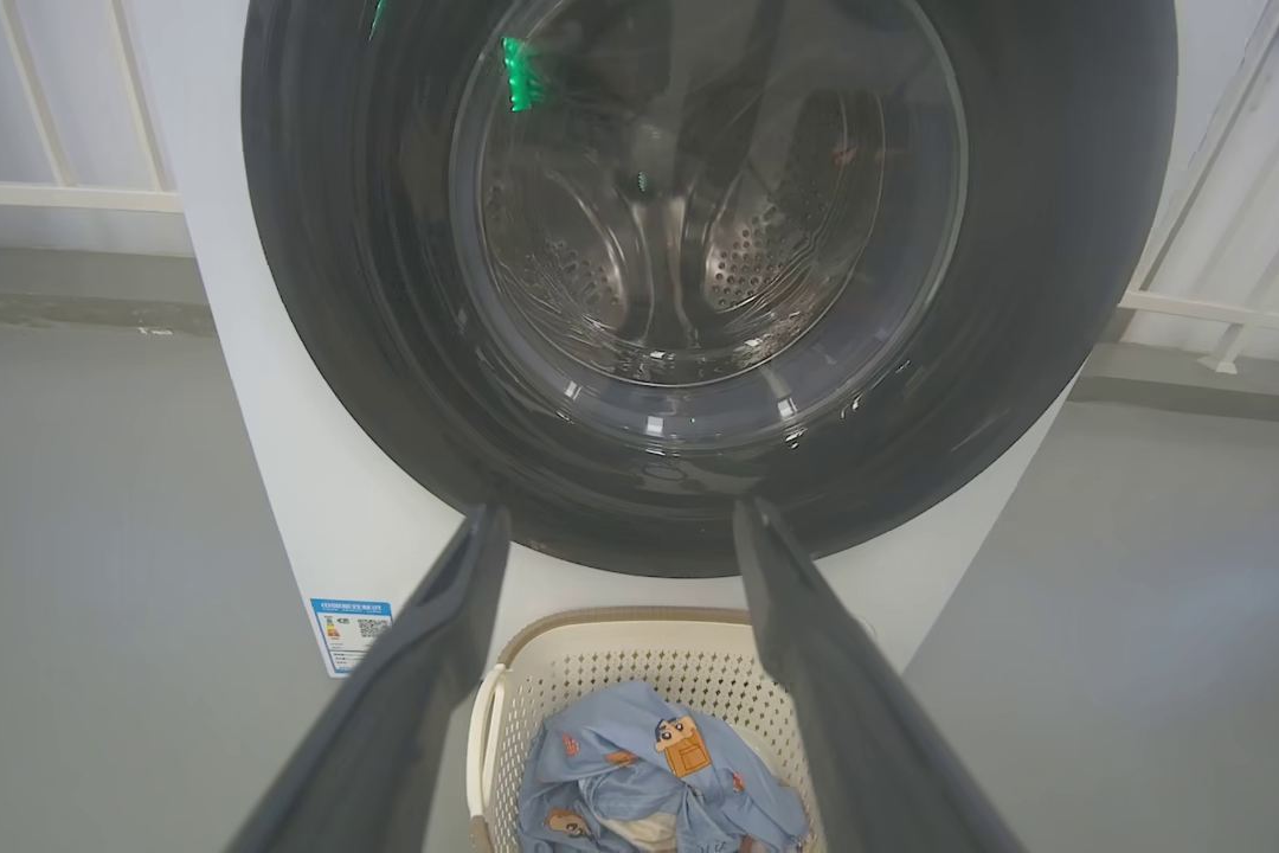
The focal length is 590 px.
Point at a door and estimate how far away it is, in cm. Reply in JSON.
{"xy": [1017, 295], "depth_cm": 33.1}
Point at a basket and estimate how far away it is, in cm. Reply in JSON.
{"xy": [615, 621], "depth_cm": 49.4}
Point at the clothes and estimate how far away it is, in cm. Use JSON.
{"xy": [650, 783], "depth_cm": 43.1}
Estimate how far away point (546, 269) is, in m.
0.384
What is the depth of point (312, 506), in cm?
42.0
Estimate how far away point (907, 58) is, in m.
0.293
